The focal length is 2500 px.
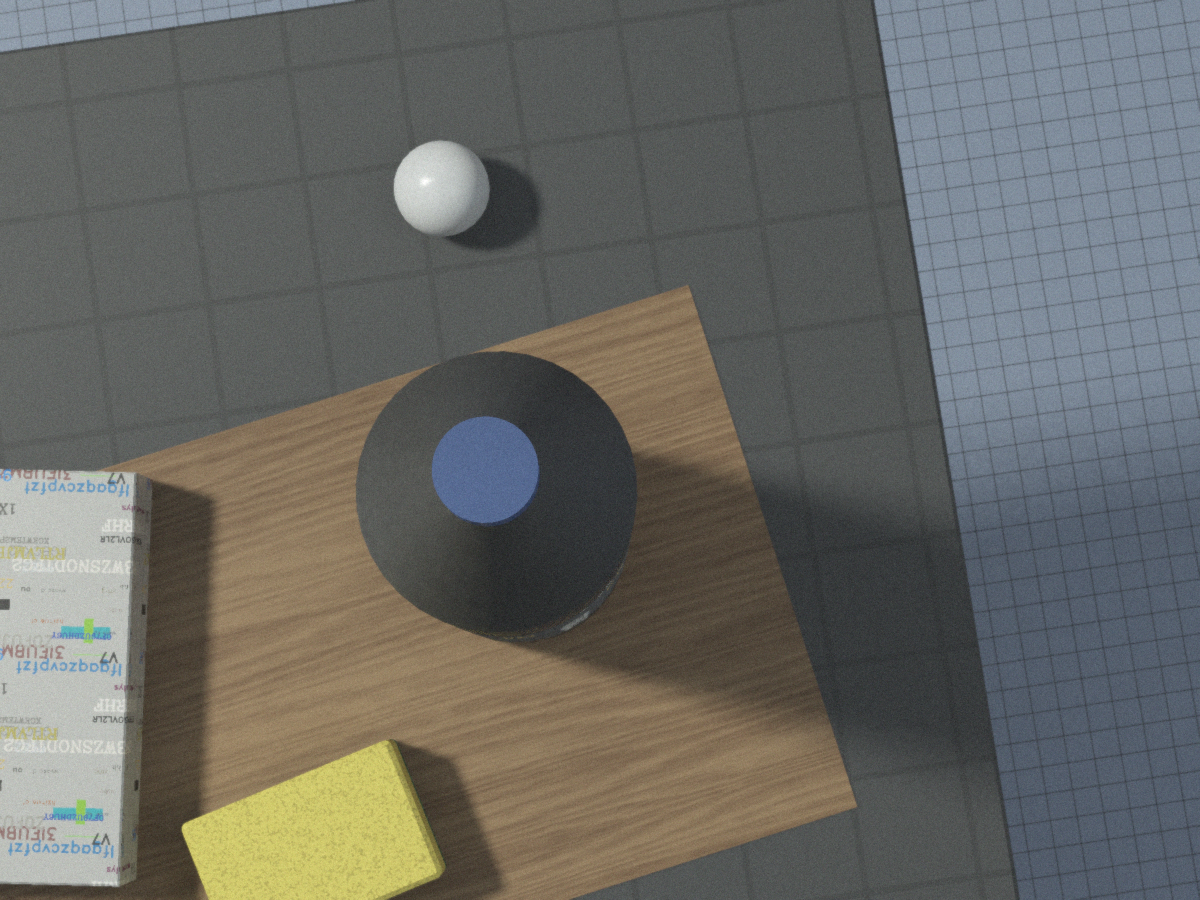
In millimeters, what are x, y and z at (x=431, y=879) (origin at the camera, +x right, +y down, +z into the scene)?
(-65, 166, 969)

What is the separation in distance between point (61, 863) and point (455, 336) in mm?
260

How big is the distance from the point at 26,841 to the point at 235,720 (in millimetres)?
95

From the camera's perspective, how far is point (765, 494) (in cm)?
101.4

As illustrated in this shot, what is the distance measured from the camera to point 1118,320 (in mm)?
1918

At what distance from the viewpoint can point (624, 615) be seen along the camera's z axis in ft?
3.310

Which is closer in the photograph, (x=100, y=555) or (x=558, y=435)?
(x=558, y=435)

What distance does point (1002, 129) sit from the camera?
1932 millimetres

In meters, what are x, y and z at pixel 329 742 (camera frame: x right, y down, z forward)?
(-0.109, 0.117, 1.004)

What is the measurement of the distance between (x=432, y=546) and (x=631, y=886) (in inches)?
11.81

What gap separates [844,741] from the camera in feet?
3.297

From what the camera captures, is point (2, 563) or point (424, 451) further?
point (2, 563)

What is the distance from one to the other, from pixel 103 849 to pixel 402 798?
11.6 centimetres

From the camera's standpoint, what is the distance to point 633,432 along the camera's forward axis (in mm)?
1016

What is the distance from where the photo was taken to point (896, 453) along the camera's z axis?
3.333 ft

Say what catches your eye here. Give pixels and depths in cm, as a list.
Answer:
- ball (441,188): 98.7 cm

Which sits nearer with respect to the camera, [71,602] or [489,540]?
[489,540]

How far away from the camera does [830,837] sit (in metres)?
1.002
